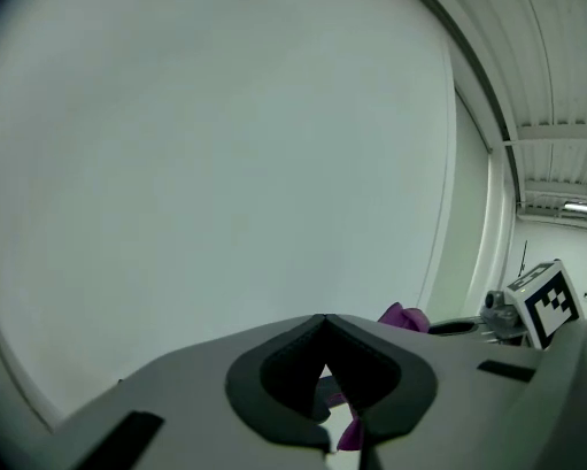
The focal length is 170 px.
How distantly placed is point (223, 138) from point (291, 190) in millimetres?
151

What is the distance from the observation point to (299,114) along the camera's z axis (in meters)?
0.302

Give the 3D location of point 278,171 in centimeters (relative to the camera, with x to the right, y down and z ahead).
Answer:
(-2.9, -11.6, 31.0)

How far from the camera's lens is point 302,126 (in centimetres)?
30.9

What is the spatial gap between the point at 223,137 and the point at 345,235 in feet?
1.017

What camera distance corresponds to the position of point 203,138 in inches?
10.24

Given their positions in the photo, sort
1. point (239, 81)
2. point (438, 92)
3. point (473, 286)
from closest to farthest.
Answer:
1. point (239, 81)
2. point (438, 92)
3. point (473, 286)

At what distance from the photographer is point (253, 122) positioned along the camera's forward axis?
11.04 inches

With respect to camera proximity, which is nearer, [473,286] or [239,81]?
[239,81]

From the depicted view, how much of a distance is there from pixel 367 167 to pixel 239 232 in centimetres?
31.8

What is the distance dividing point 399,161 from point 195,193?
49.3 centimetres

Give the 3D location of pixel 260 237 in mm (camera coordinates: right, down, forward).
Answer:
(-61, 4, 318)

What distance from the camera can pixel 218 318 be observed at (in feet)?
1.023

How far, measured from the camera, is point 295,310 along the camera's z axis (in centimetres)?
36.2

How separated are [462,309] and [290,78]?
2238 millimetres

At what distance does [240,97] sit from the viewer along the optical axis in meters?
0.264

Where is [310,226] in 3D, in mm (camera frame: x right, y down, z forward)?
(34, -16, 346)

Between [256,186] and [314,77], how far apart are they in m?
0.275

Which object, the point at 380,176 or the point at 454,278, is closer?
the point at 380,176

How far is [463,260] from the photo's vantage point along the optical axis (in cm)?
103.4

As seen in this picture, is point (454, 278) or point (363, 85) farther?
point (454, 278)

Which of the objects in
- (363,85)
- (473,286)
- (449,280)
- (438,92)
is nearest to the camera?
(363,85)

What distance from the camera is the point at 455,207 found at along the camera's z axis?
34.28 inches
